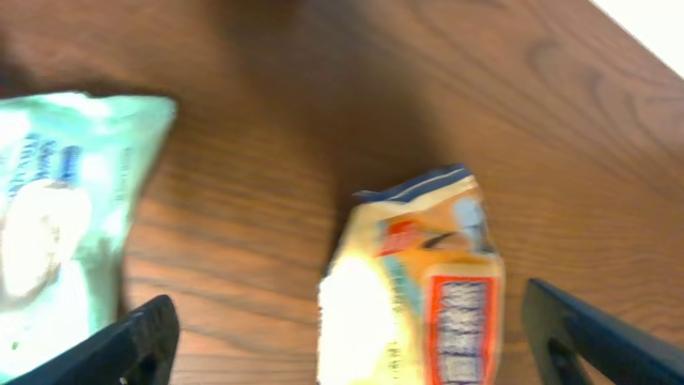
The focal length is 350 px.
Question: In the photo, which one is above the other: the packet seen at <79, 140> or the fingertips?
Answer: The packet seen at <79, 140>.

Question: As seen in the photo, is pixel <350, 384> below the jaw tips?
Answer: Yes.

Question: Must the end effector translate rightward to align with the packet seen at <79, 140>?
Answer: No.

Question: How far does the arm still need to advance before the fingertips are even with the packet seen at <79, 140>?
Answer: 0.053 metres.

